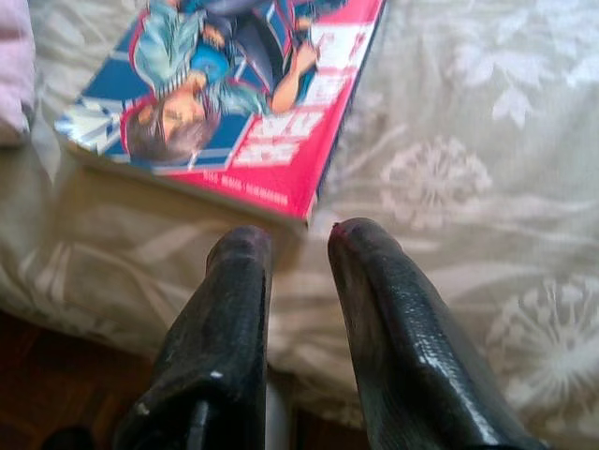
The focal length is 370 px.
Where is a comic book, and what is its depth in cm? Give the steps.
Position in the image: (219, 98)
Edges: (116, 46), (343, 113)
Size in pixels = √((343 - 116)² + (113 - 46)²) = 237 px
Real size ≈ 14.7 cm
Depth = focal length · real size / size in pixels = 370 · 14.7 / 237 = 22.9 cm
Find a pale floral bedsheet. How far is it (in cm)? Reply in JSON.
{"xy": [469, 152], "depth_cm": 22.4}
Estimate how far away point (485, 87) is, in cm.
24.5
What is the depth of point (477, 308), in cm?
19.4
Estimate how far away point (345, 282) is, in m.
0.089
